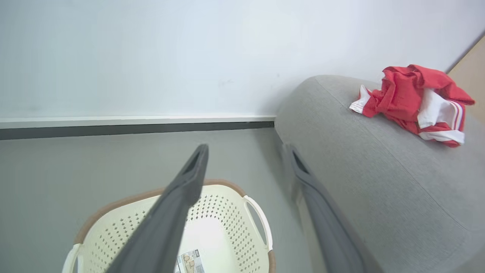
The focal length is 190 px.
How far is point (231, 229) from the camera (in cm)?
45.2
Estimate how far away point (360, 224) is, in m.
0.405
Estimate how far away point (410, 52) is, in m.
0.841
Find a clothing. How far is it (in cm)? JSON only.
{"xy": [415, 102], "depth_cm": 38.1}
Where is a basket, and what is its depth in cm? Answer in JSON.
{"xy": [227, 216], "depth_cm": 45.5}
